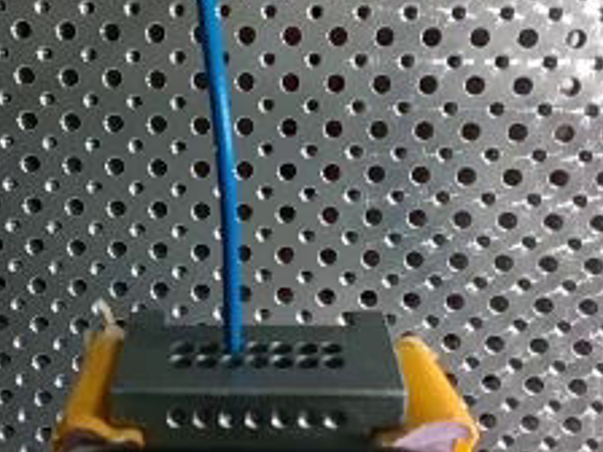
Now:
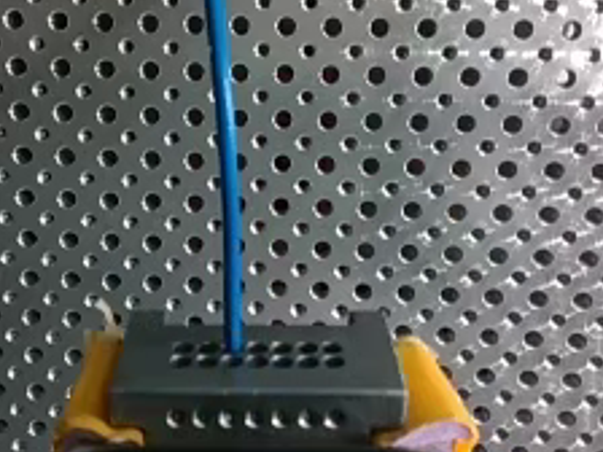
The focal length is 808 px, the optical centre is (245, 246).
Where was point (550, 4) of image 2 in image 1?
[555, 12]
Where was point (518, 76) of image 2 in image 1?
[522, 84]
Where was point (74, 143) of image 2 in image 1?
[81, 152]
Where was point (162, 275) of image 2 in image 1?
[169, 283]
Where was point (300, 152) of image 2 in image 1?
[305, 160]
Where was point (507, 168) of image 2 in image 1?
[512, 176]
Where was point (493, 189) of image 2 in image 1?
[499, 197]
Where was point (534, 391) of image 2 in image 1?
[540, 397]
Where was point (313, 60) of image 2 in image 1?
[319, 69]
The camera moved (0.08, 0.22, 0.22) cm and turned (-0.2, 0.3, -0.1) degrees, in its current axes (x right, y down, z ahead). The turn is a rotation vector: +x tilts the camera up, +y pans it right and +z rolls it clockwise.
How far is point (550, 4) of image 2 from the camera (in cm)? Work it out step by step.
Match in image 1: (555, 12)
Lens distortion: small
Corrected for the turn = (555, 12) rotated by (0.2, -0.3, 0.1) degrees = (551, 10)
Parallax in y = 10 - 4 = 6 px, too small to triangulate
Depth: about 34.1 cm
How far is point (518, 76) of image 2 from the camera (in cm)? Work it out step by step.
Match in image 1: (522, 84)
Lens distortion: small
Corrected for the turn = (522, 84) rotated by (0.2, -0.3, 0.1) degrees = (518, 82)
Parallax in y = 82 - 76 = 6 px, too small to triangulate
Depth: about 35.2 cm
